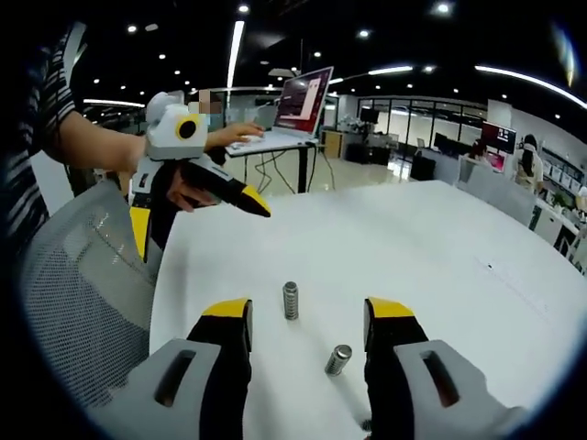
Q: Does this frame include the smooth-looking pin? True or false?
A: true
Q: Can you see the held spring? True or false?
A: false
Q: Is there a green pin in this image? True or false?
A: false
Q: Could you tell me how far apart pixel (341,251) and pixel (430,159) really are?
A: approx. 466 cm
Q: At which pixel can you see a sprung pin, and how far away, in centimetres?
A: (290,300), 19 cm
Q: How far off is pixel (408,178) from pixel (373,150)?
A: approx. 125 cm
